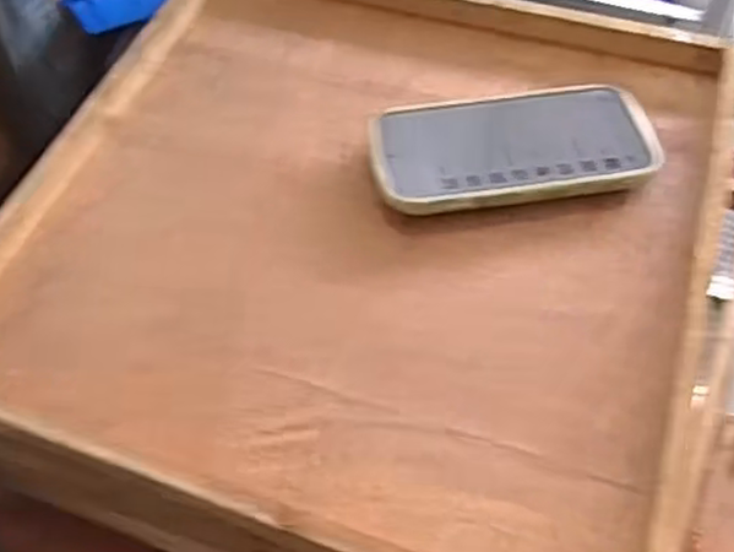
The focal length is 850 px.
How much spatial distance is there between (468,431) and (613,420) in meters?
0.073

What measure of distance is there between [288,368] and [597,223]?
0.200 meters

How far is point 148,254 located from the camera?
0.497m

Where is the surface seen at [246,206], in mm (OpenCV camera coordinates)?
(-74, -43, 516)

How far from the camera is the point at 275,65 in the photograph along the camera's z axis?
0.589 m

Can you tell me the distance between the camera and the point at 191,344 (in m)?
0.466

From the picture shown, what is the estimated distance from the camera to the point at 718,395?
0.539 m

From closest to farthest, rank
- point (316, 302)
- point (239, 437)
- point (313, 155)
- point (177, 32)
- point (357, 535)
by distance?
point (357, 535) → point (239, 437) → point (316, 302) → point (313, 155) → point (177, 32)

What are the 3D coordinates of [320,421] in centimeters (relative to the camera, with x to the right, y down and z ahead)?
(-2.4, 7.4, 44.0)

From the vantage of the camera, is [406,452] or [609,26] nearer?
[406,452]

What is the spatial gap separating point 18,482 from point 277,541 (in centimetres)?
16.4

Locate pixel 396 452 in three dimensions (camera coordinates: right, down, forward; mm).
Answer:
(14, 86, 428)

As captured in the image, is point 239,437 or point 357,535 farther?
point 239,437

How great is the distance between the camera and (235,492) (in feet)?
1.311

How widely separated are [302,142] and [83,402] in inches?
8.40

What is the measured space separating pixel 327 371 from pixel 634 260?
0.185 m

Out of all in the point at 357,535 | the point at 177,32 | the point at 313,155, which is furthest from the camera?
the point at 177,32

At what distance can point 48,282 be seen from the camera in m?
0.492

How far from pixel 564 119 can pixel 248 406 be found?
0.256 metres

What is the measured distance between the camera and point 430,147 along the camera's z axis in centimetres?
51.5

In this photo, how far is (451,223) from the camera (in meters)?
0.507

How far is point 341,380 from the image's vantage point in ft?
1.491

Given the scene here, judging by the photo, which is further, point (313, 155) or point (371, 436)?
point (313, 155)
